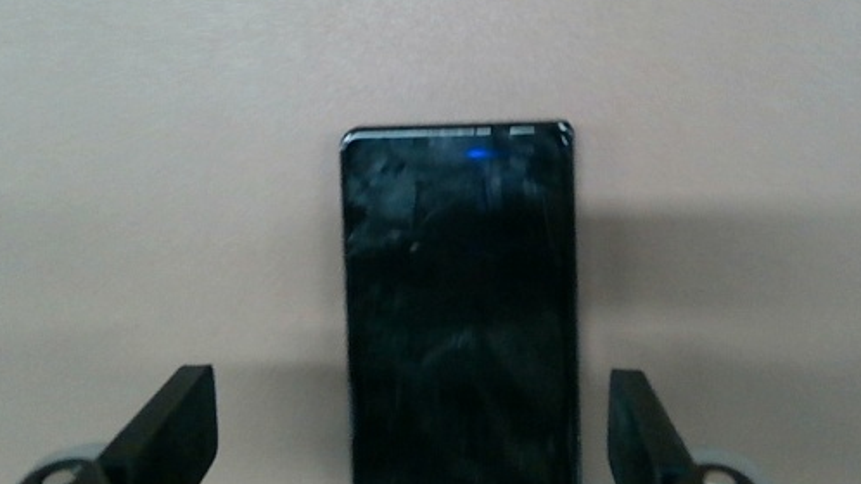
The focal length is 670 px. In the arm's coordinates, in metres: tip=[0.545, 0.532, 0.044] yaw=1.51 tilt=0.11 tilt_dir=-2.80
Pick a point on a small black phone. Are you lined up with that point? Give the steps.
Small black phone: at (460, 256)
Where the gripper would land: (430, 341)
Gap right in the image ≈ 0.009 m
Gap up in the image ≈ 0.026 m
Image right, in the arm's axes = (cos(yaw), sin(yaw)) = (cos(1.51), sin(1.51)) = (0.061, 0.998)
Image up, in the arm's axes = (-sin(yaw), cos(yaw)) = (-0.998, 0.061)
Move = gap right · image right + gap up · image up = 0.009 · (0.061, 0.998) + 0.026 · (-0.998, 0.061) = (-0.025, 0.011) m
Target = tip + move = (0.545, 0.532) + (-0.025, 0.011) = (0.520, 0.543) m
Distance to move = √((-0.025)² + 0.011²) = 0.027 m
Lined up (within 0.02 m)? 0.027 ≥ 0.02, so no
